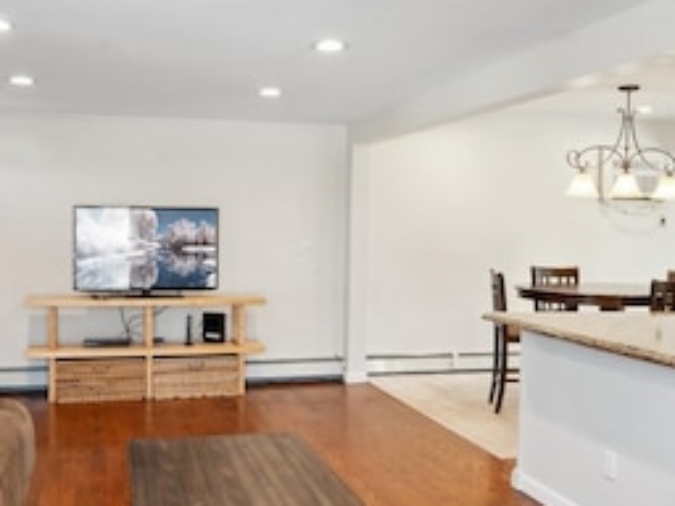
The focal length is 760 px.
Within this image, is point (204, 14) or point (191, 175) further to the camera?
point (191, 175)

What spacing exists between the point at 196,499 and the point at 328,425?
280cm

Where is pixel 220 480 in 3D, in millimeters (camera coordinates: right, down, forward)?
(-414, 785, 2604)

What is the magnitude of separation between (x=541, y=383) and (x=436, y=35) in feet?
5.85

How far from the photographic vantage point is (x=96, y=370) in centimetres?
565

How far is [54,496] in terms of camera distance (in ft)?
12.0

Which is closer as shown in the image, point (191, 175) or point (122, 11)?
point (122, 11)

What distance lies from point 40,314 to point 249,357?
1744 mm

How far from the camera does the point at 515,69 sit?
4.02 metres

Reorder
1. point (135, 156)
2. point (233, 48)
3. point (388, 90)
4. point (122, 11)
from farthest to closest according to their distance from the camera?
point (135, 156) → point (388, 90) → point (233, 48) → point (122, 11)

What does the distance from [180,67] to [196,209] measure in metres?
2.00

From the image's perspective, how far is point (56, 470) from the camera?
4.06m

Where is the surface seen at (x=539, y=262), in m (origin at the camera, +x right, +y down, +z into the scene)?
(1.82, 0.09, 7.24)

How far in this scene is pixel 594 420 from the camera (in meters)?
3.55

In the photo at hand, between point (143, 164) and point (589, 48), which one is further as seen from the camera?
point (143, 164)

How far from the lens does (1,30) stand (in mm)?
3451

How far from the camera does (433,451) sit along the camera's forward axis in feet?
15.2

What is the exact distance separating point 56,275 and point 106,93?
1706mm

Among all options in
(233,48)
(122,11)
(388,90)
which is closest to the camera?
(122,11)

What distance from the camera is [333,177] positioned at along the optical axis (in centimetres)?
670

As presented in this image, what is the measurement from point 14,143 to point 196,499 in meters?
4.31

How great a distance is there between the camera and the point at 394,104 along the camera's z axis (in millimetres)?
5554

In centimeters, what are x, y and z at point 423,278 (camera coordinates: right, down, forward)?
(73, 23, 694)
